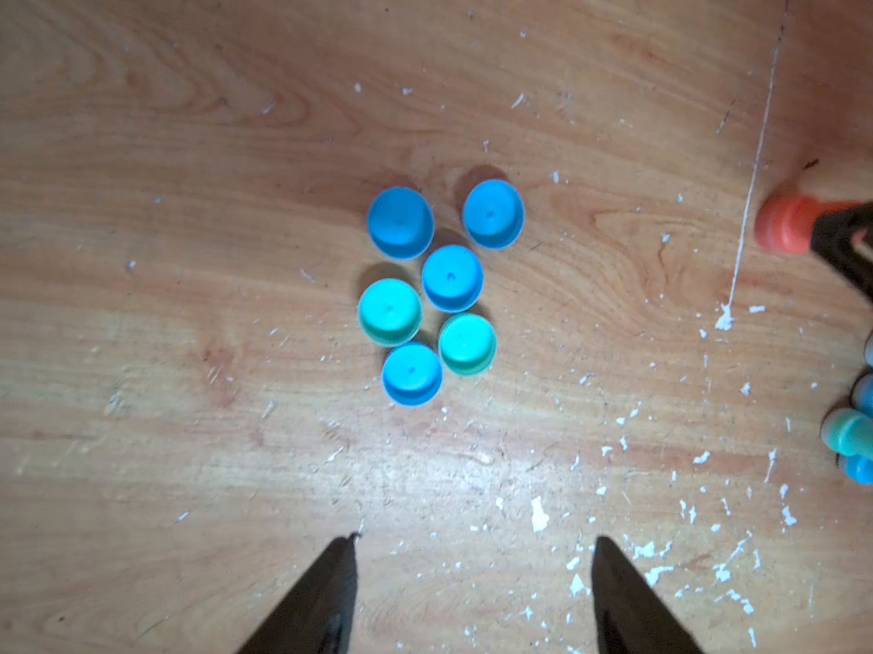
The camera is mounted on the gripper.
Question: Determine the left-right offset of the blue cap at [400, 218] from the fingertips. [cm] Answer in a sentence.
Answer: I'd say 3 cm to the left.

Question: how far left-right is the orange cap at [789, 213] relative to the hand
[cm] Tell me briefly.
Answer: Should be 16 cm to the right.

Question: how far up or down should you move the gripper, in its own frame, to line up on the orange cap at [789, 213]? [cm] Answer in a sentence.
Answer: Nudge it 5 cm up.

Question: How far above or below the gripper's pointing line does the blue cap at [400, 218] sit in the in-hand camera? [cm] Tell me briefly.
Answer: Roughly 6 cm up.

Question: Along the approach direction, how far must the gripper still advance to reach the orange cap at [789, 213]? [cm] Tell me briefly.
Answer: 13 cm along the approach axis.

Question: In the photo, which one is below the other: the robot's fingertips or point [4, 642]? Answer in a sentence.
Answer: Point [4, 642] appears below the robot's fingertips in the photo.

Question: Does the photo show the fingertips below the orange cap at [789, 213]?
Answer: Yes.

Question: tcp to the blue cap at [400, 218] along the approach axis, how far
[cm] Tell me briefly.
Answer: Still 10 cm.

